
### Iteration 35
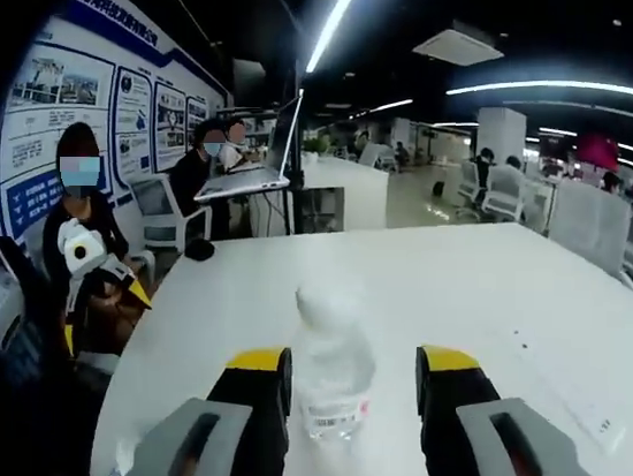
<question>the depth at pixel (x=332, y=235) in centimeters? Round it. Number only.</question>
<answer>66</answer>
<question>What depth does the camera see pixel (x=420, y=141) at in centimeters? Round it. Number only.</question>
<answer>467</answer>
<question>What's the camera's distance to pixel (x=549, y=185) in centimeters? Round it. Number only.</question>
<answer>221</answer>
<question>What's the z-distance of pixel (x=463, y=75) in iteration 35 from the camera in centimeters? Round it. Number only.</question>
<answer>309</answer>
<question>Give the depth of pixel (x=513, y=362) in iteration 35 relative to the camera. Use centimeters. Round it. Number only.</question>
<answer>22</answer>

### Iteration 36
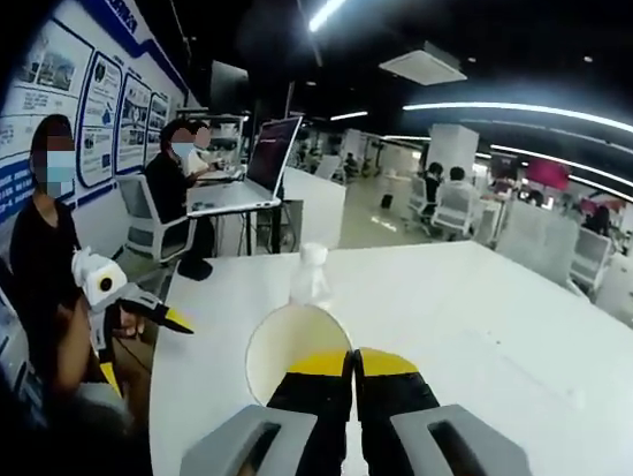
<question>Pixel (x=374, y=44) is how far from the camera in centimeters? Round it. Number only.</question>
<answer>255</answer>
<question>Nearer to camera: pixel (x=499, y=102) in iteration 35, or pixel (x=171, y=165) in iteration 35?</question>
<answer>pixel (x=171, y=165) in iteration 35</answer>
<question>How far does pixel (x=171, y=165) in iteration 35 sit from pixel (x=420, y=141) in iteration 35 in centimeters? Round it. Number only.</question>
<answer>473</answer>
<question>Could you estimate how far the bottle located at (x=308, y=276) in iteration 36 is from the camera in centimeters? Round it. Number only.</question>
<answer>30</answer>
